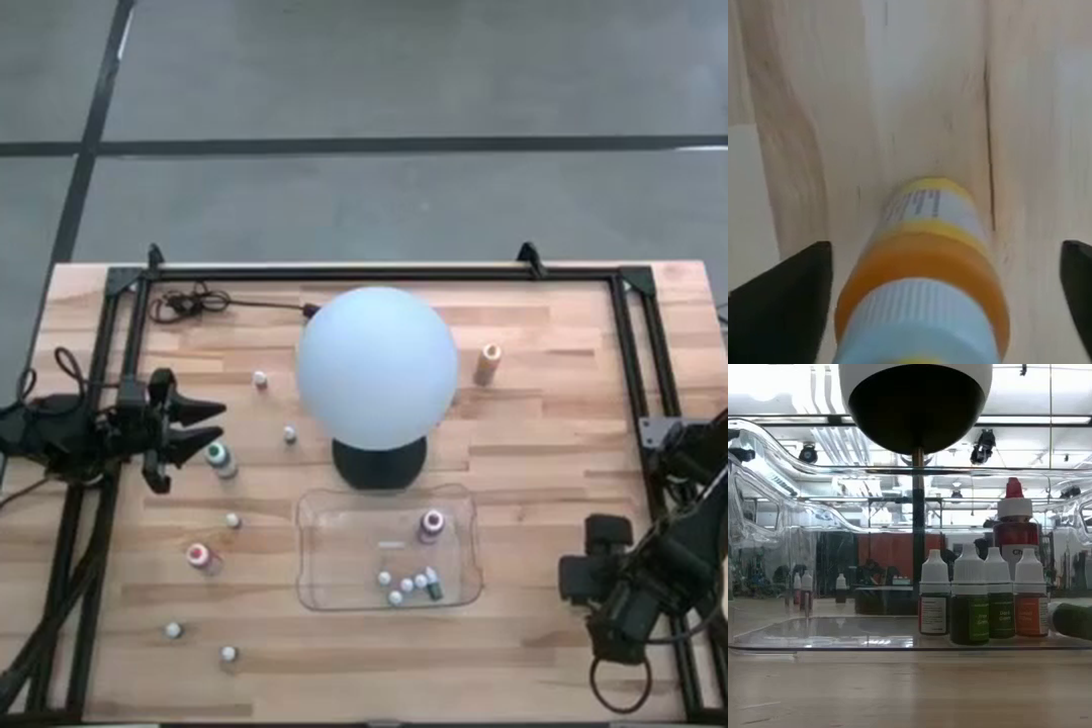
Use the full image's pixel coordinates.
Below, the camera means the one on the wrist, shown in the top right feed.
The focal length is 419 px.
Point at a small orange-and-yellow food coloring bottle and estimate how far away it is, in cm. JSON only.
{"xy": [922, 304], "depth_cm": 6.3}
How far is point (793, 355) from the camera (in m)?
0.078
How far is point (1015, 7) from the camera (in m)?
0.137
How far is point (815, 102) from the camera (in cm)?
14.7
